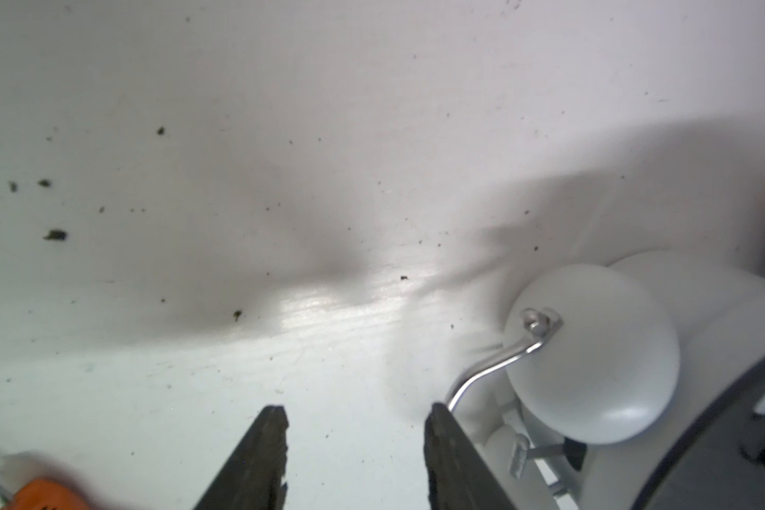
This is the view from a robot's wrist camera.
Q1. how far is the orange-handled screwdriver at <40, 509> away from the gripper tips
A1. 101 mm

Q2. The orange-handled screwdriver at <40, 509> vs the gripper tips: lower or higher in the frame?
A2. lower

